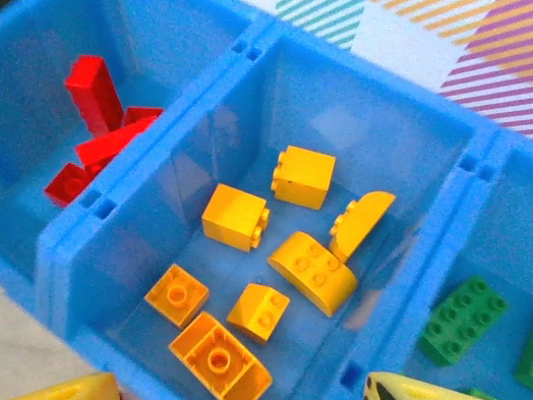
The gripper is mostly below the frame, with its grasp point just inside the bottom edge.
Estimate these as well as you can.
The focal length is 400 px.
> The red block at (90, 83) is how far from the camera? Report lengths in meters.
Looks like 0.297 m.
> The yellow brick at (302, 260): still ahead of the fingertips after they advance 0.1 m in the direction they face? (yes/no)
Yes.
> am I lined up on the red block at (90, 83) to within 0.05 m
(yes/no)
No.
> Lateral offset, tool tip to the yellow brick at (302, 260)? Report lengths in meters.
Roughly 0.046 m to the right.
